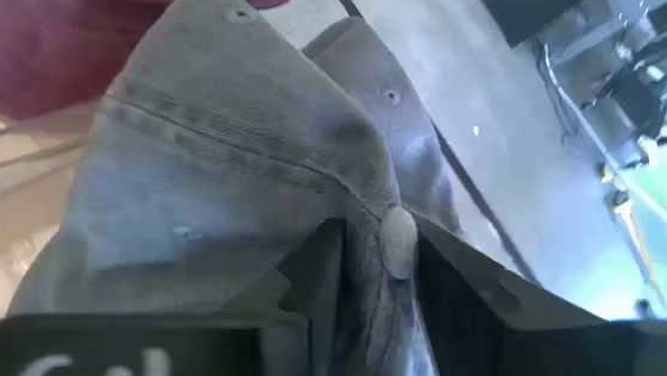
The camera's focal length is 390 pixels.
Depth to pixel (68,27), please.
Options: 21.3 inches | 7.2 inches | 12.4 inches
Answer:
7.2 inches
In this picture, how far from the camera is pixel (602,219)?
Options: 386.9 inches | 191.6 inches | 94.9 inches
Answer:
94.9 inches
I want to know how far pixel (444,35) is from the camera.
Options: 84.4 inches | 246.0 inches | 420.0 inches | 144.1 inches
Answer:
84.4 inches
